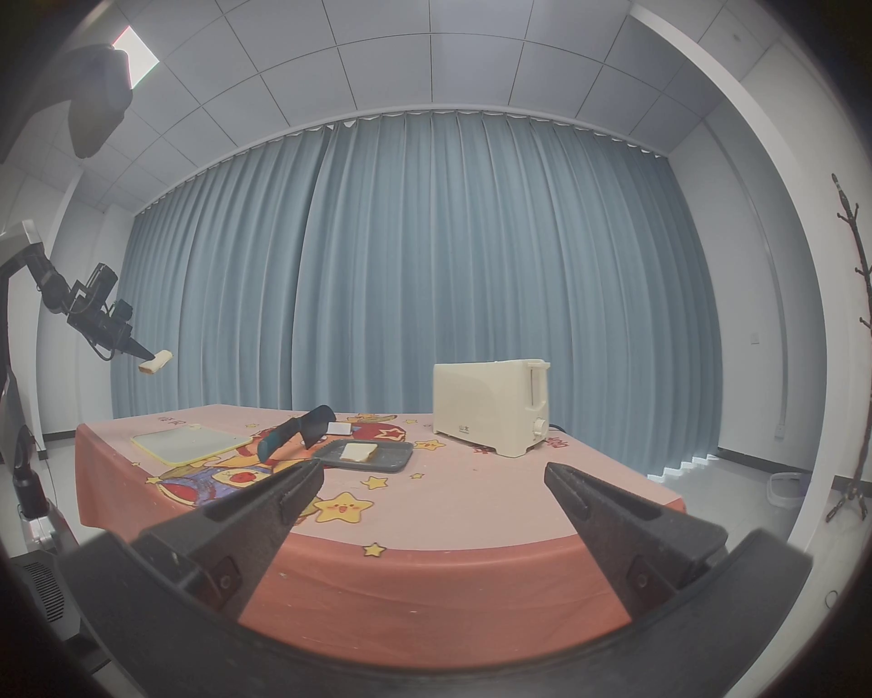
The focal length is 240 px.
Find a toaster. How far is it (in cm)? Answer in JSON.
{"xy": [490, 405], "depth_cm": 39.4}
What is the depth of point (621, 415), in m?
1.223
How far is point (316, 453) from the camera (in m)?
0.348
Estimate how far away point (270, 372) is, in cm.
125.0
